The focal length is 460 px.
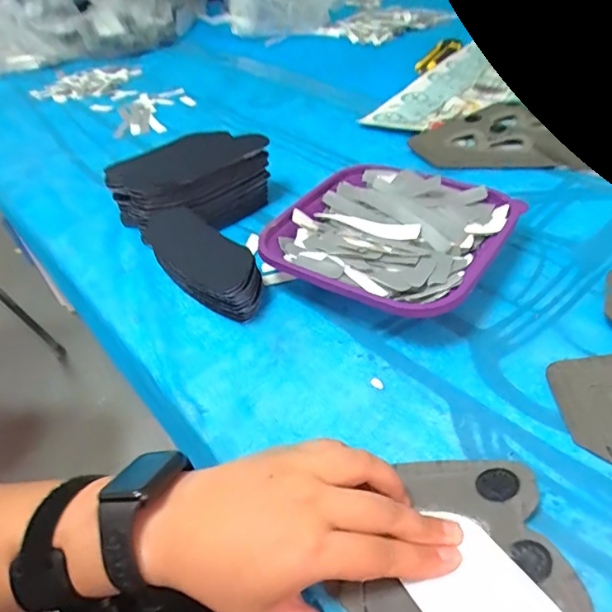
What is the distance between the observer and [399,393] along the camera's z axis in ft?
1.07

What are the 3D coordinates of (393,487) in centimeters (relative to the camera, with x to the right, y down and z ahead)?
(4.7, 9.7, 24.7)

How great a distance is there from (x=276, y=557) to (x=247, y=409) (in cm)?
12.1

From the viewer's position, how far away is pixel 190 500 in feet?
0.77

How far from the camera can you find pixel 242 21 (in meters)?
1.15

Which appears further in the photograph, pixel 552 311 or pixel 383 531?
pixel 552 311

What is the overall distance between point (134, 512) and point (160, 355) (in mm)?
153

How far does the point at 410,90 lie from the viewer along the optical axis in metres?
0.76

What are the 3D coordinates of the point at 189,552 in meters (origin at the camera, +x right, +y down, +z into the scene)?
(-0.054, 0.114, 0.215)

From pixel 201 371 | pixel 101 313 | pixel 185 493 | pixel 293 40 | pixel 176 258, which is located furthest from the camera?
pixel 293 40

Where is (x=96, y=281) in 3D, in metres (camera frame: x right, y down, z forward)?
(-0.196, -0.023, 0.434)

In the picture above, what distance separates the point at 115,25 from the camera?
1350 mm

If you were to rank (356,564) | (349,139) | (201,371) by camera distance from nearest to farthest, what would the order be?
(356,564), (201,371), (349,139)

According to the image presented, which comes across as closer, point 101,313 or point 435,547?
point 435,547

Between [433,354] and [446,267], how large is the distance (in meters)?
0.07

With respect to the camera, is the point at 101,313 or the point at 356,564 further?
the point at 101,313

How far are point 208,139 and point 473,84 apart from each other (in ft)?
1.55

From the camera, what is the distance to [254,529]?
8.41 inches

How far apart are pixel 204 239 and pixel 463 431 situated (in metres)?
0.33

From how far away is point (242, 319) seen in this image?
15.32 inches

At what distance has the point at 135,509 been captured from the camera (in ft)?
0.74

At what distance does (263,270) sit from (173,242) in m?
0.11

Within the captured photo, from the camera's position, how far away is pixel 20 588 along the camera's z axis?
238 millimetres
